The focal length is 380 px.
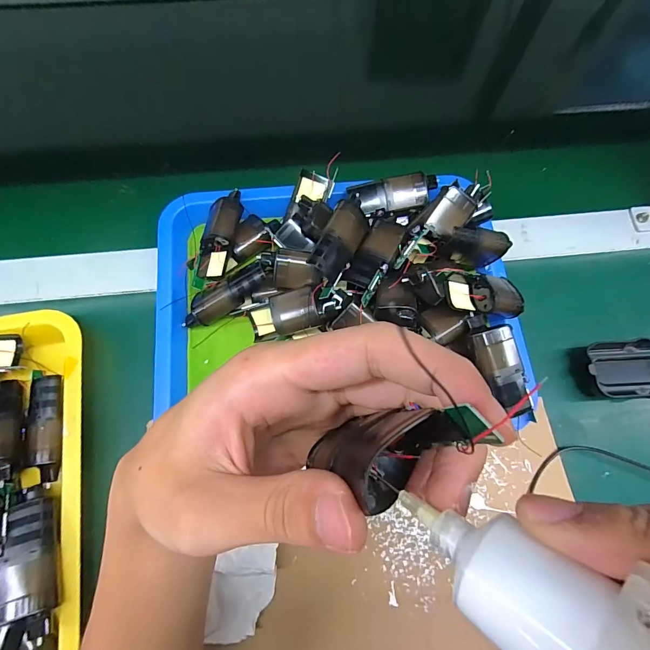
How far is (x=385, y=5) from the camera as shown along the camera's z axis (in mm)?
734

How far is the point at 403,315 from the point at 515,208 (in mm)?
308

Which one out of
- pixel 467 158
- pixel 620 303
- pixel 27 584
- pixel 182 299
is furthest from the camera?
pixel 467 158

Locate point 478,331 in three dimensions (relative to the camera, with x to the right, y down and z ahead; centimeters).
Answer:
(13.1, 0.6, 32.2)

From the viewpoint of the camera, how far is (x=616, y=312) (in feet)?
1.306

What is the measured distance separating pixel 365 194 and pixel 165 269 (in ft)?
0.673

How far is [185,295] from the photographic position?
364 mm

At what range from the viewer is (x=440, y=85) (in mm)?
810

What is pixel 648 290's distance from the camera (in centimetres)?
40.7

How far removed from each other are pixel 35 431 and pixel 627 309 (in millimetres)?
581

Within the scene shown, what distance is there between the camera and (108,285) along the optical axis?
0.396 m

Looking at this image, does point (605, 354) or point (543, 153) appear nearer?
point (605, 354)

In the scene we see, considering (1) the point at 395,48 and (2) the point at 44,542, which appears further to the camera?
(1) the point at 395,48

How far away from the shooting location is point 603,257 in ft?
1.352

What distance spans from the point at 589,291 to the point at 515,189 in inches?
7.10

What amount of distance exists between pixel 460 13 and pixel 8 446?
95.9cm

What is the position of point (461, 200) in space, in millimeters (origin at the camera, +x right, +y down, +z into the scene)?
(121, -110, 334)

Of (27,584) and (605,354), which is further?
(605,354)

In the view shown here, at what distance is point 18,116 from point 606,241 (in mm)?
1252

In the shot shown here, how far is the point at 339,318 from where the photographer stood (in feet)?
1.080

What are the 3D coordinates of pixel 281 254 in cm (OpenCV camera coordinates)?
(-3.9, -6.3, 33.9)

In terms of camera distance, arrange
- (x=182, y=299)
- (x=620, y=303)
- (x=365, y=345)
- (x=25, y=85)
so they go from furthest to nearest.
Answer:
(x=25, y=85)
(x=620, y=303)
(x=182, y=299)
(x=365, y=345)

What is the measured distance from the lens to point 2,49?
85.4 cm
